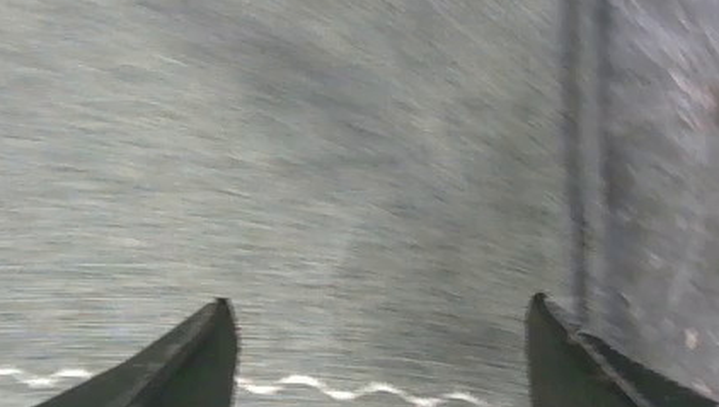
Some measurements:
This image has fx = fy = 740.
the point at <327, 276> or the point at <706, 19> in front: The point at <706, 19>.
measured depth of the point at <343, 171>: 0.194 meters.
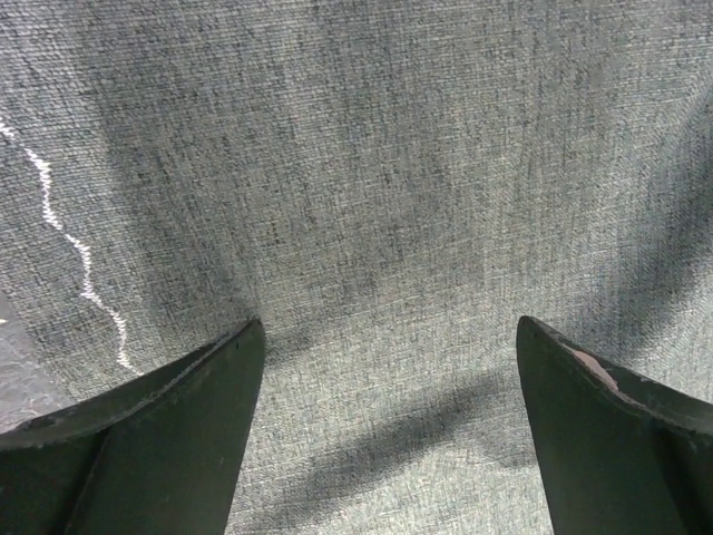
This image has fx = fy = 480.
the point at <95, 165> or the point at <121, 412> in front: The point at <121, 412>.
measured depth of the point at <509, 488>: 0.221 meters.
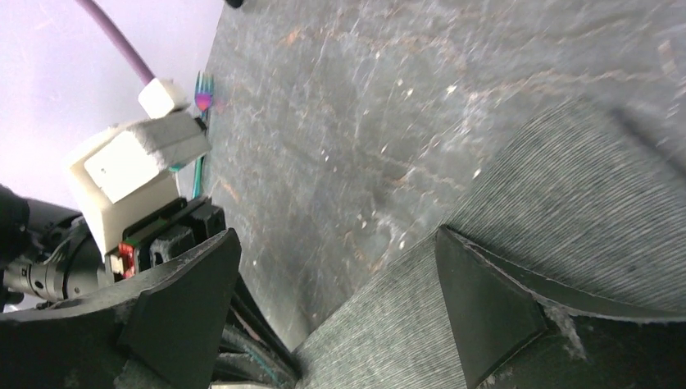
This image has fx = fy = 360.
the point at <252, 13> or the point at <61, 148> in front: The point at <252, 13>.
measured depth of the point at <479, 71>: 0.151 meters.
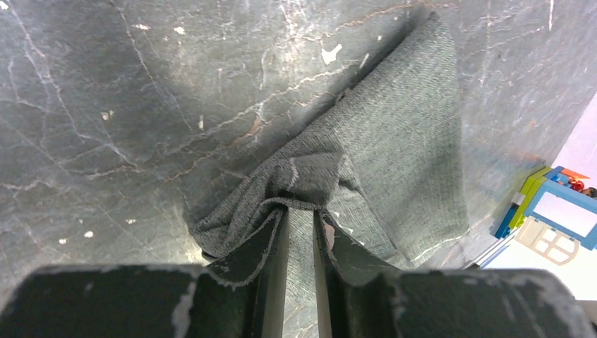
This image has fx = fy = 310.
the point at <95, 73> or the point at <457, 225> in front: The point at <95, 73>.
measured depth of the point at <154, 168>: 0.112 meters.
